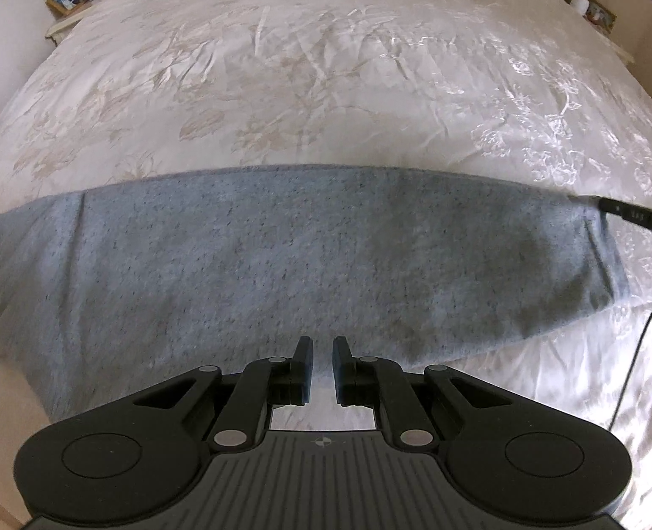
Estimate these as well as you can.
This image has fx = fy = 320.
<question>Which has the larger distance to the camera, the spot at x=469, y=79 or the spot at x=327, y=9?</question>
<answer>the spot at x=327, y=9</answer>
<question>Find the distance between the spot at x=124, y=89 and the camera. Give it in centimeters.</question>
<answer>33.1cm</answer>
<question>i need the depth for the pale bedspread at x=325, y=95
Give it in centimeters.</question>
<answer>30.8cm</answer>
